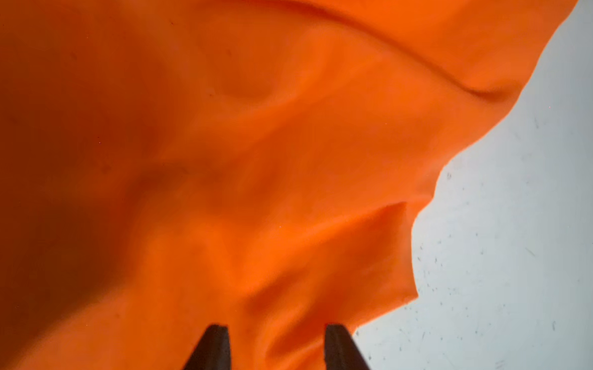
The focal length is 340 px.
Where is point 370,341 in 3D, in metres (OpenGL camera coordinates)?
(0.043, -0.084, -0.209)

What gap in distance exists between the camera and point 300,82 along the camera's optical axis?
13.9cm

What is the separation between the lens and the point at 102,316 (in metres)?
0.140

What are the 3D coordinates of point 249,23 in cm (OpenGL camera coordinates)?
(-1.9, 6.0, -12.7)

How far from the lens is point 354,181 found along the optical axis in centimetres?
16.3

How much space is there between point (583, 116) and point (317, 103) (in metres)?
0.244

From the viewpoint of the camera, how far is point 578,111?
0.868 feet

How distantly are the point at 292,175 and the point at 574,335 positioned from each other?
0.992 ft

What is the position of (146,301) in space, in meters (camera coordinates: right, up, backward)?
(-0.065, -0.046, -0.148)

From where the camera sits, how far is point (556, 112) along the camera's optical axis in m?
0.253

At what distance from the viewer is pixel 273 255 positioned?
0.535ft

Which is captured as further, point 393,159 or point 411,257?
point 411,257

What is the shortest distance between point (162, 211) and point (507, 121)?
8.79 inches

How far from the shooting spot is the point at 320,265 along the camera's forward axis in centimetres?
17.8

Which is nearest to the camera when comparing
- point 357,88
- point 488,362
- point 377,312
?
point 357,88

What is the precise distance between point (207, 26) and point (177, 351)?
0.437 feet

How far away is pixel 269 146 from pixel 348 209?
5.0 centimetres

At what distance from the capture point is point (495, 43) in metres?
0.183

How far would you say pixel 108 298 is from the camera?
0.139 meters

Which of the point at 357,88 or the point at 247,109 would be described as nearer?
the point at 247,109

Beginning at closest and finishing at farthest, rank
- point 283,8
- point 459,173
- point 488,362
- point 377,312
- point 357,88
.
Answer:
point 283,8
point 357,88
point 377,312
point 459,173
point 488,362

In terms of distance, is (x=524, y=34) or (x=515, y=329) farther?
(x=515, y=329)

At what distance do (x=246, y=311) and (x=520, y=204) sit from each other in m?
0.206
